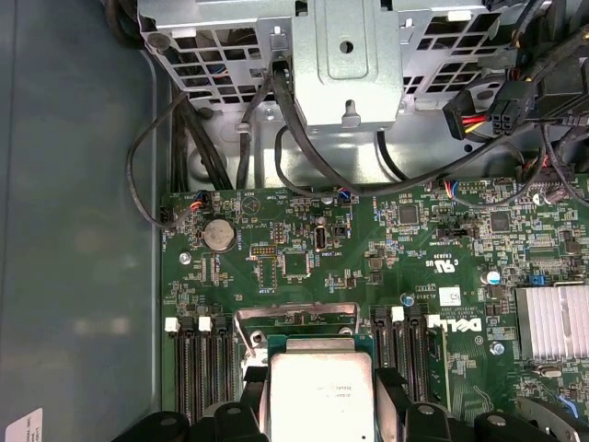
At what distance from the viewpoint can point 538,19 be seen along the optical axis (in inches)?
6.57

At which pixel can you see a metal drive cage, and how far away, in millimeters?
(340,55), 163 millimeters

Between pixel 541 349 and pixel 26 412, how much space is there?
25.4 centimetres

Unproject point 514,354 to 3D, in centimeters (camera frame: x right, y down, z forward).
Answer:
(13.7, 7.9, 22.3)

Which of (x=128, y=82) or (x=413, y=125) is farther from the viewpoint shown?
(x=413, y=125)

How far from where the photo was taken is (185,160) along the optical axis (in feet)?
0.859

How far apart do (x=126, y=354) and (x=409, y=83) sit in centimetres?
23.5

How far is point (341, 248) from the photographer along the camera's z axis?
0.770 ft

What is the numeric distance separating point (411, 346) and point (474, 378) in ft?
0.145

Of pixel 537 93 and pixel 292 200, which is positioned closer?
pixel 537 93

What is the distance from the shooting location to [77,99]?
0.528 ft

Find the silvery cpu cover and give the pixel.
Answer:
[295,316]

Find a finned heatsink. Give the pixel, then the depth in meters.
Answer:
[551, 322], 0.213 meters

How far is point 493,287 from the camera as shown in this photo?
0.225 meters

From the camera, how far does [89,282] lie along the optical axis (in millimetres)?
166

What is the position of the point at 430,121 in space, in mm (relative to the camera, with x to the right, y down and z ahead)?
(97, -74, 256)

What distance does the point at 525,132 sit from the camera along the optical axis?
21.5 cm

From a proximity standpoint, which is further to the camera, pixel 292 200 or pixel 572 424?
pixel 292 200

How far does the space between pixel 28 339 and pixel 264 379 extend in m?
0.085

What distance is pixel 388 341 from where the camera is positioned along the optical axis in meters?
0.224
